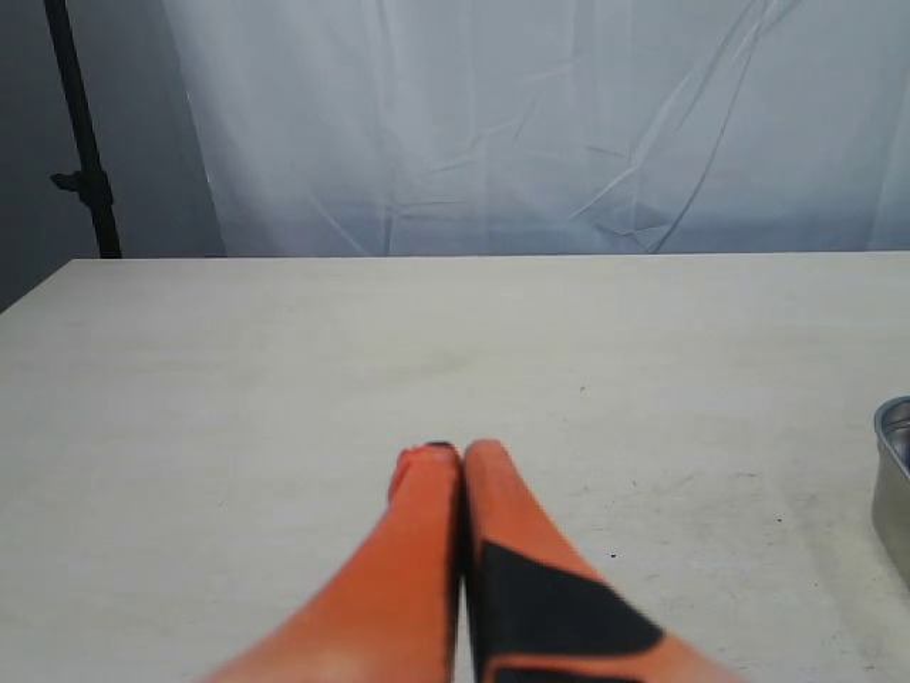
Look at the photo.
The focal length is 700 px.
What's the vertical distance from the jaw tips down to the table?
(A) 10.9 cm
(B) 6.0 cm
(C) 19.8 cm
(C)
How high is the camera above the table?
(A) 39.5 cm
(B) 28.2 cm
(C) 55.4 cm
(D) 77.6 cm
(B)
